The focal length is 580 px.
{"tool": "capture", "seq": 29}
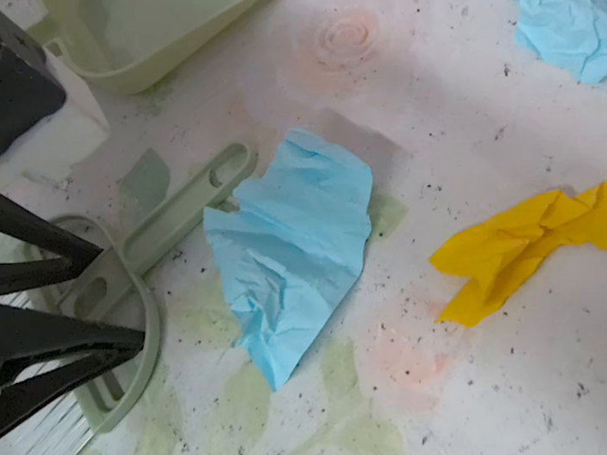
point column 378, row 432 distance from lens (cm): 23
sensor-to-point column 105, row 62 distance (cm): 36
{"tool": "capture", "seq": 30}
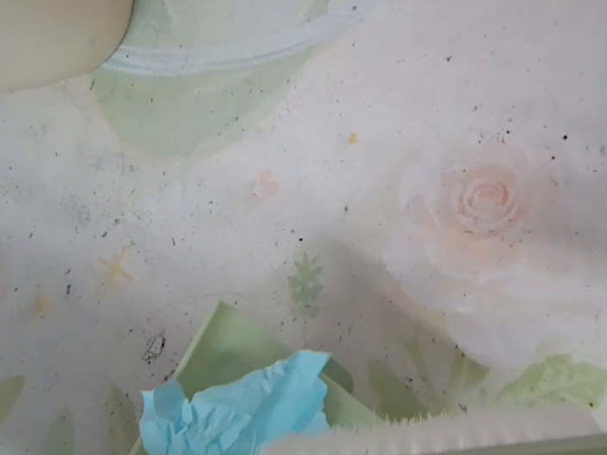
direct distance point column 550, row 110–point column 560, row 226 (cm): 6
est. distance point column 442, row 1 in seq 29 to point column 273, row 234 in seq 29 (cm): 14
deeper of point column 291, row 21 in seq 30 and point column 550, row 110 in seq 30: point column 291, row 21 in seq 30
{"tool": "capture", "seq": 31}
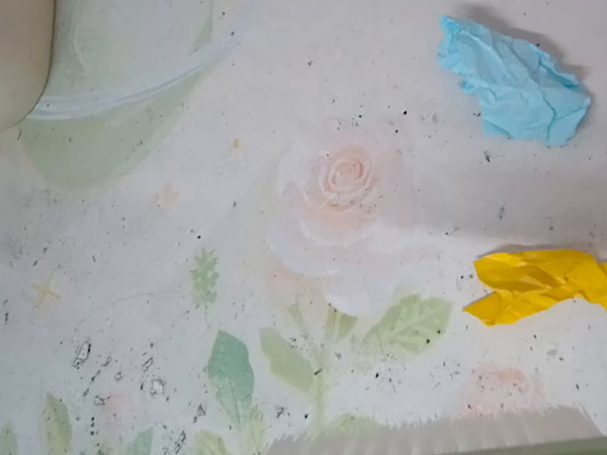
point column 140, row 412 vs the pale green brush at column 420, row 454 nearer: pale green brush at column 420, row 454
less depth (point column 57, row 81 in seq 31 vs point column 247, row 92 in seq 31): point column 247, row 92 in seq 31
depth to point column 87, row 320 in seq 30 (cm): 41
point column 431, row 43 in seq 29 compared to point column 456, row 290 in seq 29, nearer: point column 456, row 290 in seq 29
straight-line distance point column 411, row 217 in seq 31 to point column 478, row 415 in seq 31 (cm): 10
